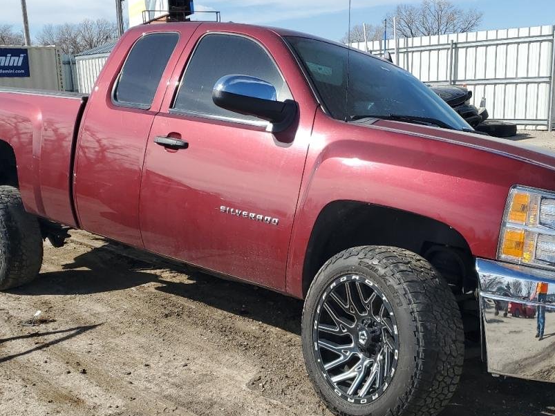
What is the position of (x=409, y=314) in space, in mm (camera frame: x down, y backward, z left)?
(453, -2879, -565)

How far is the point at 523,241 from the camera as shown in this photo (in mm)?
2781

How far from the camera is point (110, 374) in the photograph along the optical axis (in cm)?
390

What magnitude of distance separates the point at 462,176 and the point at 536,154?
464 mm

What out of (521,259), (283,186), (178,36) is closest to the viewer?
(521,259)

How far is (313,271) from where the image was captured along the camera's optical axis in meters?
3.60

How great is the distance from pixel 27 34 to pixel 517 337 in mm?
36330

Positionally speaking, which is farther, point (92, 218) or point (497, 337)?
point (92, 218)

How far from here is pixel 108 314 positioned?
5.00 m

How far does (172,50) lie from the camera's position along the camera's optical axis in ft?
14.6

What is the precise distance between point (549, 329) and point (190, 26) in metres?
2.87

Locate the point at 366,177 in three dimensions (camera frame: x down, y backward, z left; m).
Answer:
(-0.14, -3.18, -0.42)

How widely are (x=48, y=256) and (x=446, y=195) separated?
16.4 ft

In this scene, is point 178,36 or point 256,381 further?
point 178,36

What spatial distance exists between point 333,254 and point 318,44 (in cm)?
129

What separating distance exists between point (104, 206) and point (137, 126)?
60 cm

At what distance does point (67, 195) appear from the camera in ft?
15.8

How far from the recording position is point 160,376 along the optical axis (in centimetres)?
385

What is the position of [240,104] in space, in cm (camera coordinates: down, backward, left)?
(-51, -342, 18)

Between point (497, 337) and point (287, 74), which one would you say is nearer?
point (497, 337)

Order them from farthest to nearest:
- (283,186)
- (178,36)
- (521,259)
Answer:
1. (178,36)
2. (283,186)
3. (521,259)

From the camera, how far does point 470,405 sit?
3.46m

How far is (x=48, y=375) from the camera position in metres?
3.89
